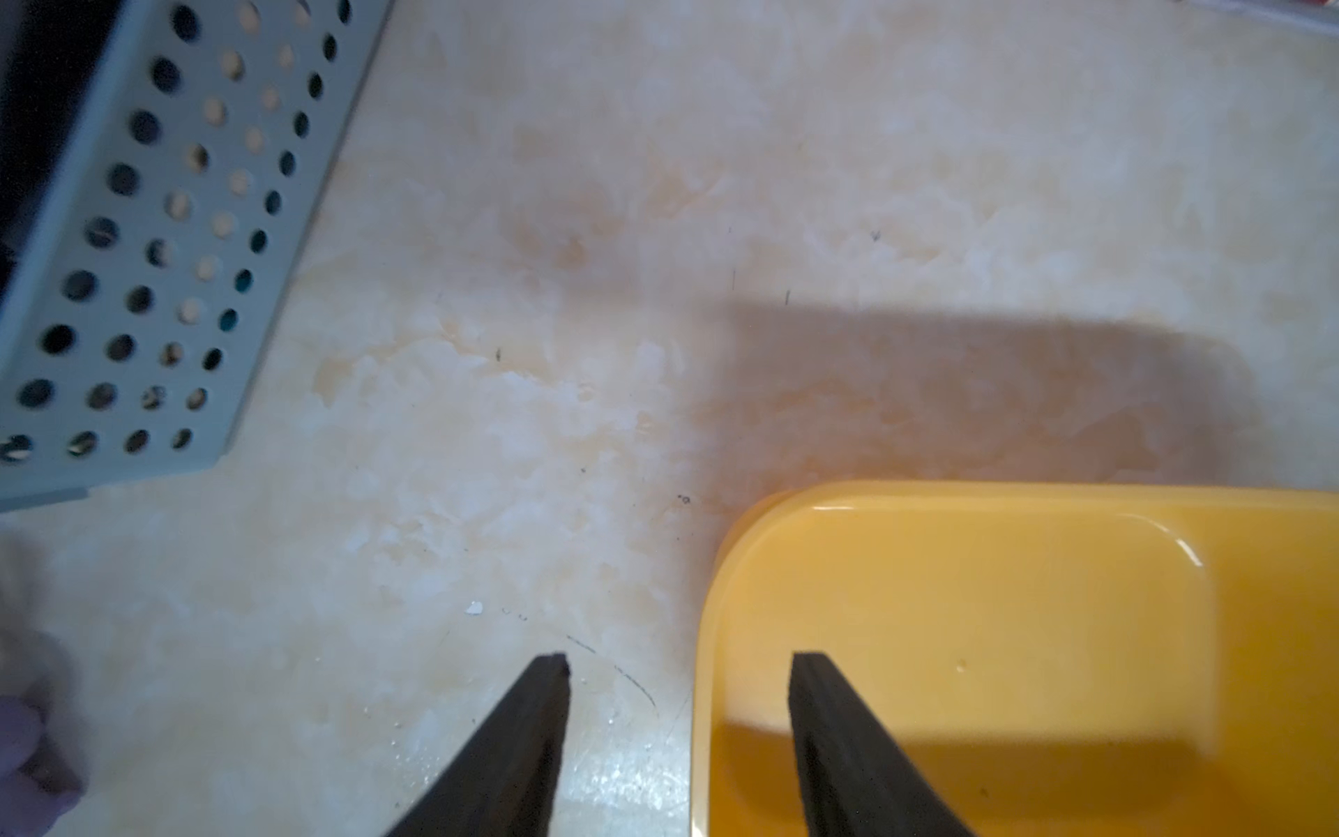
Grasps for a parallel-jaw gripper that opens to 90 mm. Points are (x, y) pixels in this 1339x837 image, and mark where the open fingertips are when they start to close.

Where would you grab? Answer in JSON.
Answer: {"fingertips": [[894, 441], [896, 521]]}

